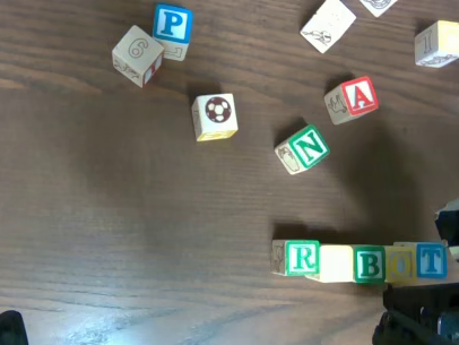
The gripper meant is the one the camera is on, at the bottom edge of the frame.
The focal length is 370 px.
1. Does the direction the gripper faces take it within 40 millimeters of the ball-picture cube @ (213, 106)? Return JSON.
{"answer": true}
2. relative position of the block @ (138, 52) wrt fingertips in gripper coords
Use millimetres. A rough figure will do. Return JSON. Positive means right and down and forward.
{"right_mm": -46, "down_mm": -53, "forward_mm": 240}
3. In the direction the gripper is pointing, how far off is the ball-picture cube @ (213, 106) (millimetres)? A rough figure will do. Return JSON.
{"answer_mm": 228}
